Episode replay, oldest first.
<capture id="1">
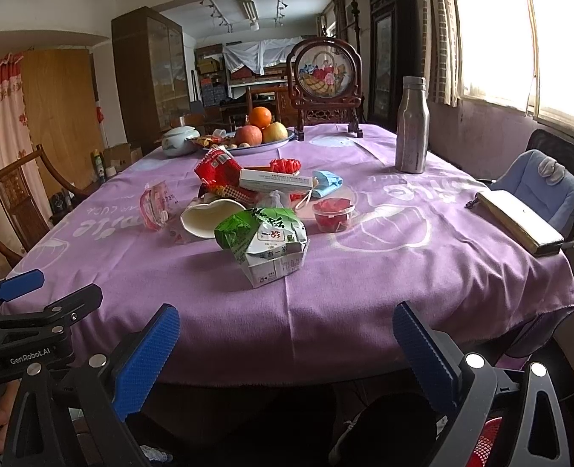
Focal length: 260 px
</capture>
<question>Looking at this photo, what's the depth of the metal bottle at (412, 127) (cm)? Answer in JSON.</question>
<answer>{"value_cm": 46.5}</answer>
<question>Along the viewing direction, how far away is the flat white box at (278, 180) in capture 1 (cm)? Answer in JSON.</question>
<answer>{"value_cm": 35.4}</answer>
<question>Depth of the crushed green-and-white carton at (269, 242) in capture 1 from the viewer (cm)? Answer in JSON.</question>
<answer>{"value_cm": 23.6}</answer>
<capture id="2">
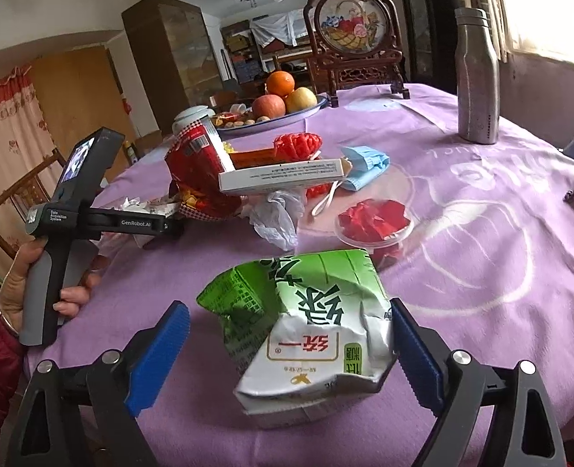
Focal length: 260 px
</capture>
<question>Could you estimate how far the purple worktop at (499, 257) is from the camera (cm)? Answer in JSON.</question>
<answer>{"value_cm": 14.5}</answer>
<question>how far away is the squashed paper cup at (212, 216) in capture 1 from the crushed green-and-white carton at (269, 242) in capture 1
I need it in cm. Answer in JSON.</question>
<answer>{"value_cm": 13.2}</answer>
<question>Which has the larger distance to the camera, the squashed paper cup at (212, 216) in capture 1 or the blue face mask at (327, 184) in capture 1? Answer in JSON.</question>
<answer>{"value": "blue face mask"}</answer>
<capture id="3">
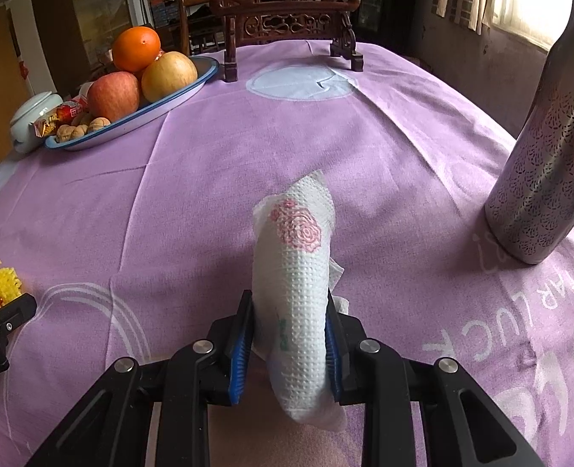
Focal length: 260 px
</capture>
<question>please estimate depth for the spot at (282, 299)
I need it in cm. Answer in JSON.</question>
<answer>{"value_cm": 8.4}</answer>
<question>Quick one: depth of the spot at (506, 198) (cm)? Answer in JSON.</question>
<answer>{"value_cm": 12.9}</answer>
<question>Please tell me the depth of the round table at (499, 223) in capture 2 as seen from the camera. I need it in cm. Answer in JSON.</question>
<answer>{"value_cm": 17.0}</answer>
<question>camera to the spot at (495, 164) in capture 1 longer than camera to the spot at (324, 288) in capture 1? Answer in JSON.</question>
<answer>{"value": true}</answer>
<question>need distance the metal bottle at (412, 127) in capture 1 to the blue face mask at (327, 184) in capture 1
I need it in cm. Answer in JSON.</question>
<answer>{"value_cm": 24.2}</answer>
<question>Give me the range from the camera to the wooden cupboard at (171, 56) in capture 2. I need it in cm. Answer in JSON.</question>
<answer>{"value_cm": 191.3}</answer>
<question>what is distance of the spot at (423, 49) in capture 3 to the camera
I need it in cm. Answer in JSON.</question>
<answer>{"value_cm": 106.8}</answer>
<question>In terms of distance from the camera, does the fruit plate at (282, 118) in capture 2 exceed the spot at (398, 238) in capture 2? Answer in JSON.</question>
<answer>{"value": true}</answer>
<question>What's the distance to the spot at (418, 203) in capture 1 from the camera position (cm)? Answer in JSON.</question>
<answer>{"value_cm": 38.7}</answer>
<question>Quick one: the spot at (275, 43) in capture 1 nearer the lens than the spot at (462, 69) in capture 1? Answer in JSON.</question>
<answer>{"value": false}</answer>
